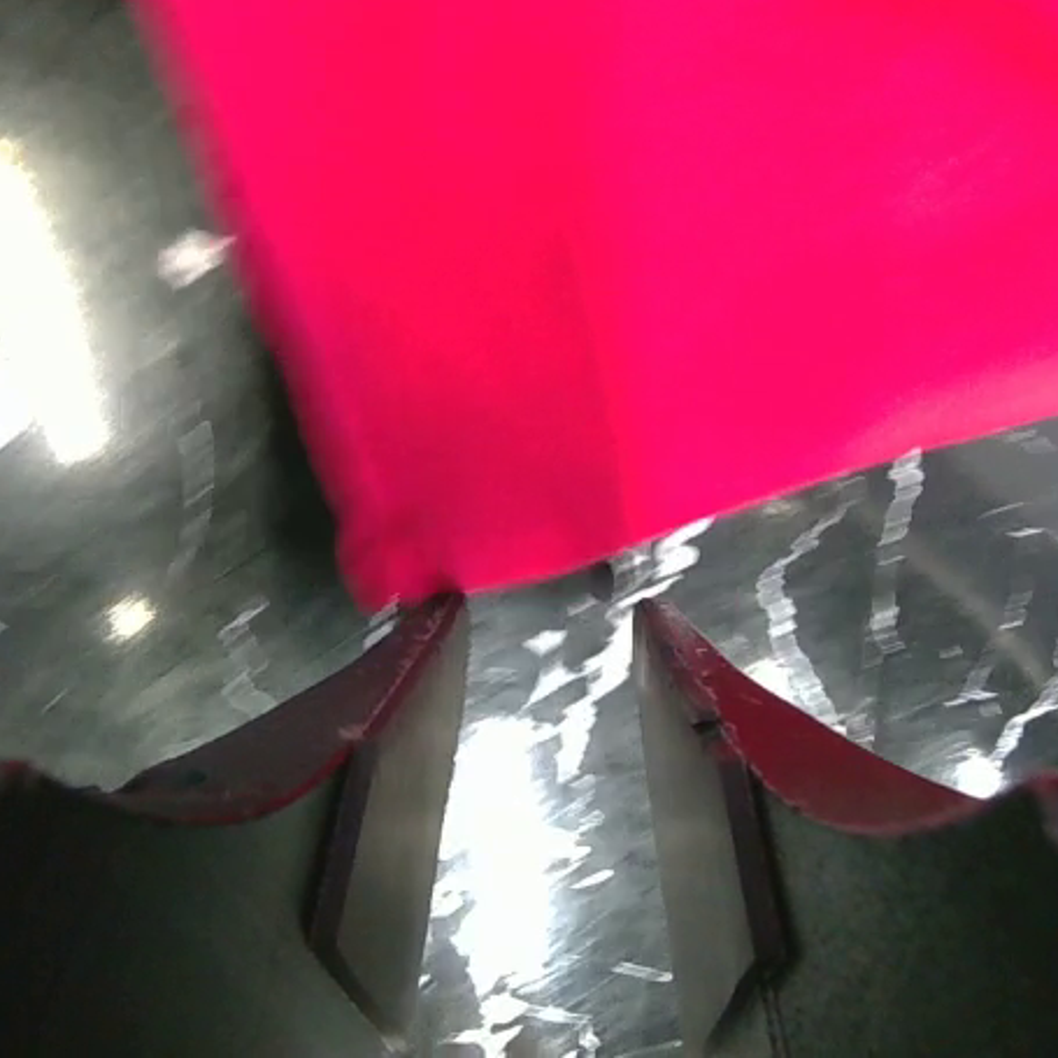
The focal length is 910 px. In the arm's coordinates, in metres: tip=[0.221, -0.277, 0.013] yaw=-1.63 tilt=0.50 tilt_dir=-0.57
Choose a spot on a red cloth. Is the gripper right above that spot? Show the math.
Red cloth: pixel (633, 238)
Spot straight below the gripper: (531, 605)
Offset right in the image ≈ 0.014 m
Offset up in the image ≈ 0.061 m
Image right, in the arm's axes = (cos(yaw), sin(yaw)) = (cos(-1.63), sin(-1.63)) = (-0.059, -0.998)
Image up, in the arm's axes = (-sin(yaw), cos(yaw)) = (0.998, -0.059)
Move = offset right · image right + offset up · image up = 0.014 · (-0.059, -0.998) + 0.061 · (0.998, -0.059) = (0.060, -0.018) m
Goal = tip + move = (0.221, -0.277) + (0.060, -0.018) = (0.281, -0.295) m
Distance to move = √(0.060² + (-0.018)²) = 0.063 m
Lined up (within 0.02 m)? 0.063 ≥ 0.02, so no
